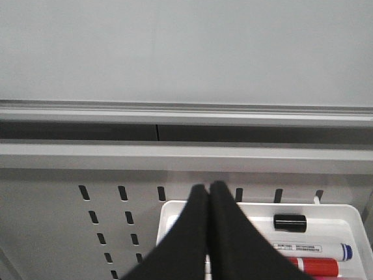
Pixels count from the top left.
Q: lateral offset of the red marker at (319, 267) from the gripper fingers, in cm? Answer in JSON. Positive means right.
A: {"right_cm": 9.9}
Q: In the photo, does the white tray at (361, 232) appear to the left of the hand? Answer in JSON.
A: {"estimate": false}
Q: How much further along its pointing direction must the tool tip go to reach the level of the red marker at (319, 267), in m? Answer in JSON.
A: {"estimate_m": 0.125}
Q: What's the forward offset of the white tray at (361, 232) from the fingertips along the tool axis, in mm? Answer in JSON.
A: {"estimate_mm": 154}
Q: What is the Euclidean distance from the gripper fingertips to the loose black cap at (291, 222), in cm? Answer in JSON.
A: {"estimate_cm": 23.2}
